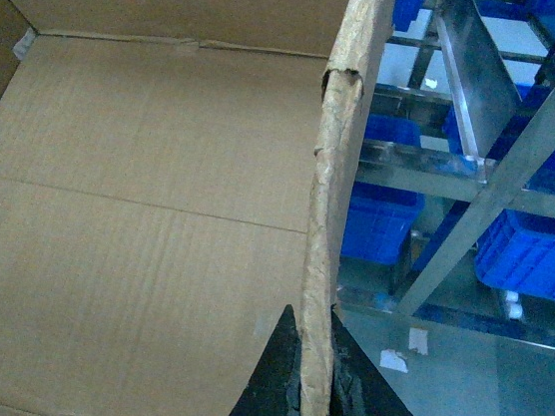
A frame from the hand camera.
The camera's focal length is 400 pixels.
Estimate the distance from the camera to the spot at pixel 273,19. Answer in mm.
Looks like 294 mm.
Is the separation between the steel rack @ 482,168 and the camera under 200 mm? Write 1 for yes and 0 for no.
0
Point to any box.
144,208
